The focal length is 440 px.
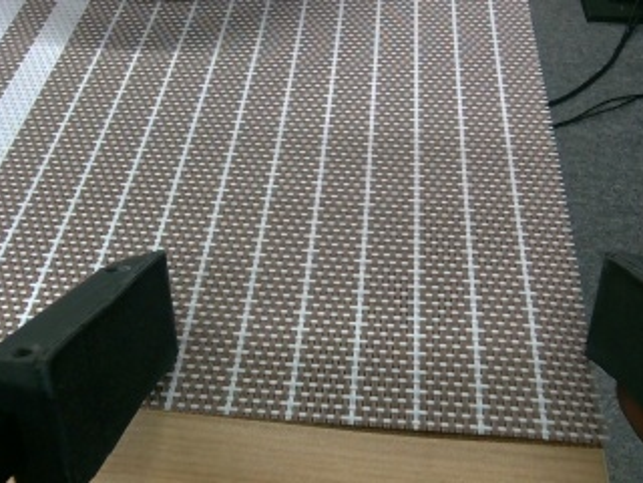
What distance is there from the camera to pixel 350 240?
0.355 ft

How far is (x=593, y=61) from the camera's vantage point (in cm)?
103.1

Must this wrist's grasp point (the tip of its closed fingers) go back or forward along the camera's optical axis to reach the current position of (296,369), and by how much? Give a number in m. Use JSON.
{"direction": "back", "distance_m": 0.017}

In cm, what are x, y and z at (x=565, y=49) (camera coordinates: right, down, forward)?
(61.3, -48.2, 105.6)

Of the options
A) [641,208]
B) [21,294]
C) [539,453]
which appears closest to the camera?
[539,453]

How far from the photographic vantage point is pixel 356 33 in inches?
5.65

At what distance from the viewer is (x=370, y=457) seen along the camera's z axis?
85 millimetres

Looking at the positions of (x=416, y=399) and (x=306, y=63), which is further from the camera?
(x=306, y=63)

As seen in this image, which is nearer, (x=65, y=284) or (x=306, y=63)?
(x=65, y=284)

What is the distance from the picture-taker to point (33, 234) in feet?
0.38

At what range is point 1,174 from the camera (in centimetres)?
12.4

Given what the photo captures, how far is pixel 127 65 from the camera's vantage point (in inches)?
5.57

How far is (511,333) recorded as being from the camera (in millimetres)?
95

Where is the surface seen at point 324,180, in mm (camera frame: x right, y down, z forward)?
(1, -16, 117)

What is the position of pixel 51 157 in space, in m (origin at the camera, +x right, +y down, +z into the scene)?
(-0.075, -0.023, 0.125)

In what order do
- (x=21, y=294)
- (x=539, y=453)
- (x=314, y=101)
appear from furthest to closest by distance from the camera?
1. (x=314, y=101)
2. (x=21, y=294)
3. (x=539, y=453)

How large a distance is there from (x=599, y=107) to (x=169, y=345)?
1.15 metres

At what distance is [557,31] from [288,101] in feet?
4.09

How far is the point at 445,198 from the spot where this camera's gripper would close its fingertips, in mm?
25

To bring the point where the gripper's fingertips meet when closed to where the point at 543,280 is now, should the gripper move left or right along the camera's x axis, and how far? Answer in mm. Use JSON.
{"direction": "right", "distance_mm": 38}

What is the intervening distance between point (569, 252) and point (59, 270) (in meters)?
0.12

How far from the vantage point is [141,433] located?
0.09 metres

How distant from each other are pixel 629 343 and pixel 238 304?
79 millimetres

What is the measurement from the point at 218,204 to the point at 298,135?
3.0 cm

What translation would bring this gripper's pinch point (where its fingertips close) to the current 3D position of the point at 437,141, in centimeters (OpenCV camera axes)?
(1.8, -3.4, 0.9)

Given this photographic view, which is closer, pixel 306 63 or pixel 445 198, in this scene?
pixel 445 198

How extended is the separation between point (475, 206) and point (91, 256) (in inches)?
3.82
